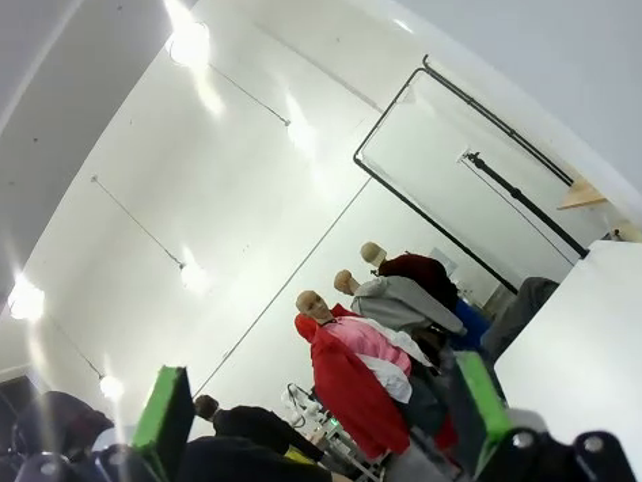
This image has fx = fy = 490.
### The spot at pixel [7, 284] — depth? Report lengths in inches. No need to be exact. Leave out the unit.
67

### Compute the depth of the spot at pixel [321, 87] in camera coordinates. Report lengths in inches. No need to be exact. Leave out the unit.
234

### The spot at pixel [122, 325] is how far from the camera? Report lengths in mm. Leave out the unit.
6070

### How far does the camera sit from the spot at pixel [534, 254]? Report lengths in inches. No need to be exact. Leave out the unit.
137

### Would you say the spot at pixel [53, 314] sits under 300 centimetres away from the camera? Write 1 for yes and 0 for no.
0

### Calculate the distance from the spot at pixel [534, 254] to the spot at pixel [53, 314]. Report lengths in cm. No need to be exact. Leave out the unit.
606

